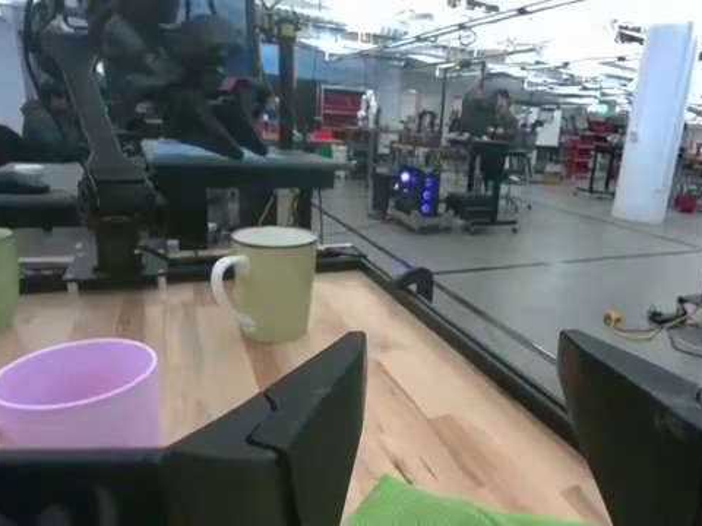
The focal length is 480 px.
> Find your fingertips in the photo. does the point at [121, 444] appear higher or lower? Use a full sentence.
In the photo, the point at [121, 444] appears lower than the fingertips.
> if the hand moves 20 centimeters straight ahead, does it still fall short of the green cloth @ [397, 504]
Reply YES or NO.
NO
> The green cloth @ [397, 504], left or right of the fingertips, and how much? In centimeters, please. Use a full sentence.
The horizontal offset in the image from the tool tip to the green cloth @ [397, 504] is 2.1 centimeters left.
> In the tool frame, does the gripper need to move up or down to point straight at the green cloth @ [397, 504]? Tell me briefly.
Go down.
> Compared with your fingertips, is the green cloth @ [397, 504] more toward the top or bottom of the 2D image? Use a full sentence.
The green cloth @ [397, 504] is closer to the bottom edge than the fingertips.
